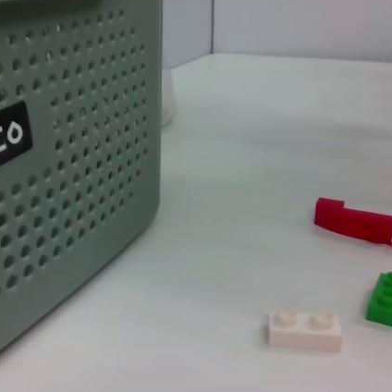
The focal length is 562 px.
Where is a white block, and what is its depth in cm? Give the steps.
Location: (304, 330)
Opposite edges: (267, 329), (341, 333)
Apparent span = √((341 − 267)² + (333 − 329)²) = 74 px
Physical span ≈ 3.2 cm
Depth = focal length × physical span / apparent span = 562 × 3.2 / 74 = 24.3 cm
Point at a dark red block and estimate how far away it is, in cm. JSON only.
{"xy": [355, 221], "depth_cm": 34.9}
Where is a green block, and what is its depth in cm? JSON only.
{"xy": [390, 299], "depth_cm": 27.2}
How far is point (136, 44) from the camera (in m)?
0.307
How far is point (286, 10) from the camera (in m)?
0.844
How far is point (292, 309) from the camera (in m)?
0.288
